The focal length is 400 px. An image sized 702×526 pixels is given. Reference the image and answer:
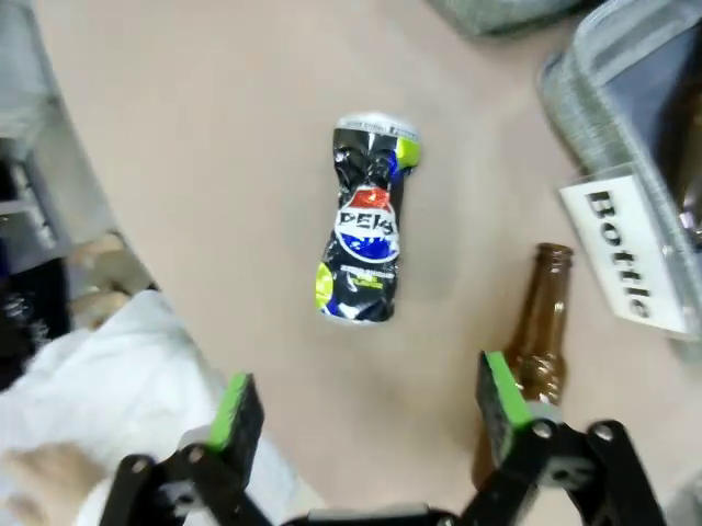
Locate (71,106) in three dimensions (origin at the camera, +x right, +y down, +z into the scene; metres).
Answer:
(-0.302, -0.176, 0.329)

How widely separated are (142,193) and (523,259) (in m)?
0.327

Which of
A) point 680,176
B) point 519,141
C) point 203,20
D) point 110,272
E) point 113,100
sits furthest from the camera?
point 110,272

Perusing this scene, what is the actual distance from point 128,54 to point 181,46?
0.067 metres

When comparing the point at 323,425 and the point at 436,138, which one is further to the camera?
the point at 323,425

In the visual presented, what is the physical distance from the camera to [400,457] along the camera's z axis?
0.321m

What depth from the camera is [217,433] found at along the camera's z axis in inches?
4.31

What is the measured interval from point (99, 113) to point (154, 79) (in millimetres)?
78

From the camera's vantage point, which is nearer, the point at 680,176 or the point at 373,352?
the point at 680,176

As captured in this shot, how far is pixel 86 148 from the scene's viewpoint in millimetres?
333

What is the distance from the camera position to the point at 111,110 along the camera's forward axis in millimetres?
318

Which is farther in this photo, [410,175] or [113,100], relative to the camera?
[113,100]

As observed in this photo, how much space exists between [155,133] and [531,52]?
1.036ft

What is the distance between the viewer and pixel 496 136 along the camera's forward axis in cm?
25.5

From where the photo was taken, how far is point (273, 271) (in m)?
0.310

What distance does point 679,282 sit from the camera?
18.0 cm

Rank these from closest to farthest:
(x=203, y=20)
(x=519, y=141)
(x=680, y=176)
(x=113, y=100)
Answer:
(x=680, y=176) < (x=519, y=141) < (x=203, y=20) < (x=113, y=100)

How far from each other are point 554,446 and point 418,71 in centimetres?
25.3

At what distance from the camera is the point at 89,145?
33.1 cm

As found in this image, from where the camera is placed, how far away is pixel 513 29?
227mm

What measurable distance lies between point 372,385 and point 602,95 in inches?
10.36

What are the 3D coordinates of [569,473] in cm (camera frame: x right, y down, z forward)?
(6.2, 5.8, 9.0)

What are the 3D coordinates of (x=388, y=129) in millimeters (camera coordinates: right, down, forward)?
(22, -81, 222)
